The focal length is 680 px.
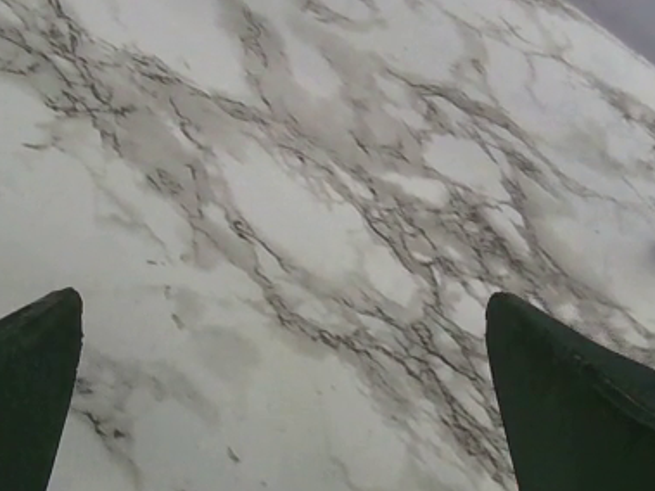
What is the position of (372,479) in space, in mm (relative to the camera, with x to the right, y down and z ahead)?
(17, 90, 263)

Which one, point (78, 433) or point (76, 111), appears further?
point (76, 111)

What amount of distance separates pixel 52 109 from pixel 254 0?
146 millimetres

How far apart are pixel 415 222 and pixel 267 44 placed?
125 mm

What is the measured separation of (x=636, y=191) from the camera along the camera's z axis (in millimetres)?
456

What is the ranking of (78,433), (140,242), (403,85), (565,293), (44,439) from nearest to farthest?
(44,439)
(78,433)
(140,242)
(565,293)
(403,85)

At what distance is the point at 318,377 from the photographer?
27.5 cm

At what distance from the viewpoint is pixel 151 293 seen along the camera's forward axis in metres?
0.26

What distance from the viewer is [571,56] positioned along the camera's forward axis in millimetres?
512

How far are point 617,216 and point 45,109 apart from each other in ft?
1.11

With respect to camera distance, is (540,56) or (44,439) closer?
(44,439)

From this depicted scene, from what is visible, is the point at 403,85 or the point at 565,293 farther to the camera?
the point at 403,85

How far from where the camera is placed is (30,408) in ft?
0.40

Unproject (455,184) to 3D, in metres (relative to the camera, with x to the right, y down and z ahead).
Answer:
(0.070, -0.034, 0.375)

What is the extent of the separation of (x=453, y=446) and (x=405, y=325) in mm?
56

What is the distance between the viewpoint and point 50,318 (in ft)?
0.43

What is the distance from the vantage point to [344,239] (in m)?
0.32

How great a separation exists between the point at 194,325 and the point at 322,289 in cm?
6.2

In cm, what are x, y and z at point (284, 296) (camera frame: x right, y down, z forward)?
(-1.8, 2.1, 28.7)

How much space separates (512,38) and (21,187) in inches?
14.25

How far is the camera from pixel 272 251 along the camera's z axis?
29.5cm

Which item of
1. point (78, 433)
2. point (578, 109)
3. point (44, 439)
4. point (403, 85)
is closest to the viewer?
point (44, 439)

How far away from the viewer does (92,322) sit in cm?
24.4
